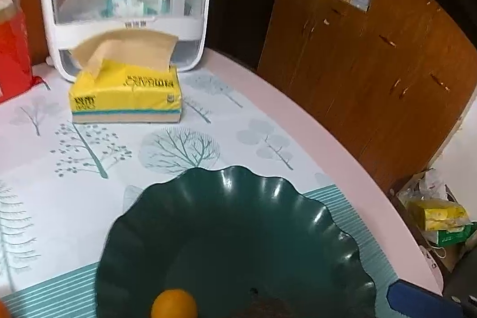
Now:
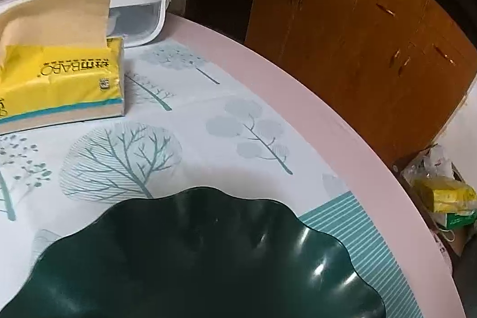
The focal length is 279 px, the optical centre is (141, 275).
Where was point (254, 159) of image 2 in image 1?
[268, 159]
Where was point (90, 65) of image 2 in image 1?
[160, 83]
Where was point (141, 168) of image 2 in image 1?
[194, 157]
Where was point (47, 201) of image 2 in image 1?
[131, 169]
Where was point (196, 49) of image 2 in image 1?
[225, 79]
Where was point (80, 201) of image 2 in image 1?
[155, 171]
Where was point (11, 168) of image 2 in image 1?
[99, 146]
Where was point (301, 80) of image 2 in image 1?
[308, 108]
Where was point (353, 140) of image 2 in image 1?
[341, 153]
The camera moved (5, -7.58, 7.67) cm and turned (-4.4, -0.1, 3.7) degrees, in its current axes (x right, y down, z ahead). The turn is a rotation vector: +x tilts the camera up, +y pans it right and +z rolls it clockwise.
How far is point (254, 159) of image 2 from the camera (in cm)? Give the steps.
Same point in image 1: (268, 159)
Lens distortion: too large to triangulate
Estimated depth ~ 20.1 cm
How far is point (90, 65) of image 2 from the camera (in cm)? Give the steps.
Same point in image 1: (160, 83)
Lens distortion: too large to triangulate
Estimated depth ~ 17.6 cm
